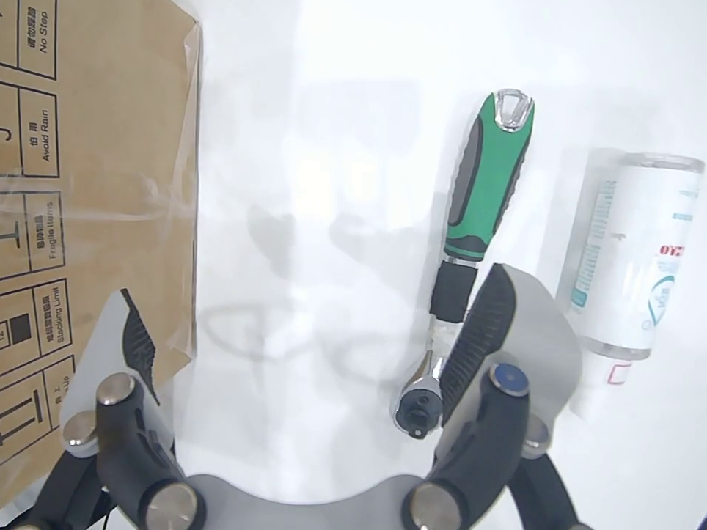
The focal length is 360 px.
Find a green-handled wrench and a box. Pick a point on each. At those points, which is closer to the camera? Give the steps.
Green-handled wrench: pixel (499, 137), depth: about 17.1 cm
Box: pixel (29, 83), depth: about 12.3 cm
Comparison: 12.3 < 17.1
Answer: box
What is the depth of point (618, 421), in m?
0.205
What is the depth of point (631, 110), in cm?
17.2
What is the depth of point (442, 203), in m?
0.208
